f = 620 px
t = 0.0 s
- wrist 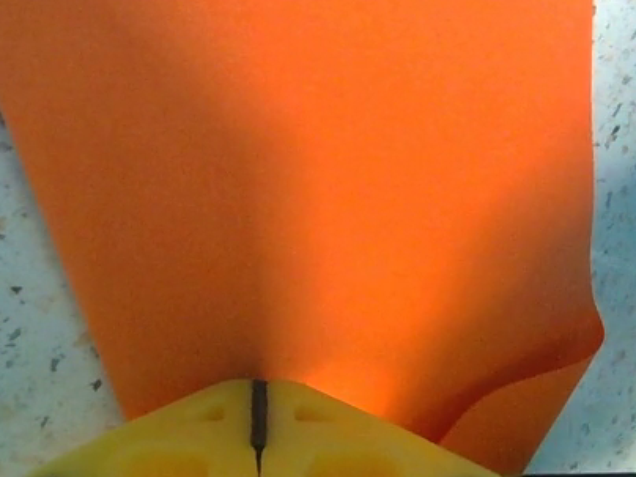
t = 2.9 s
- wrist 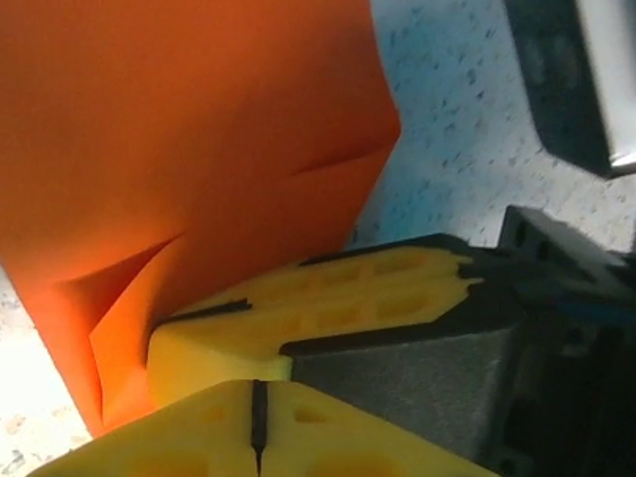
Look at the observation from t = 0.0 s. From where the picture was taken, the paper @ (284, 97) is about 0.079 m away.
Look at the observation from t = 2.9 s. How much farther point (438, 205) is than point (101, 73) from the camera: 0.081 m.
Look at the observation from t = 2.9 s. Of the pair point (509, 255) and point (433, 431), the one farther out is point (509, 255).
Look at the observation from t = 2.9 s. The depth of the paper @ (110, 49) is 0.102 m.
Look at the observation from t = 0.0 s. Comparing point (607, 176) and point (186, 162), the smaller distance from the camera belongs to point (186, 162).
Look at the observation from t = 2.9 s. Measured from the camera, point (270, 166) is 0.133 m away.
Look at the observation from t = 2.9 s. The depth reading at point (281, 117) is 0.131 m.
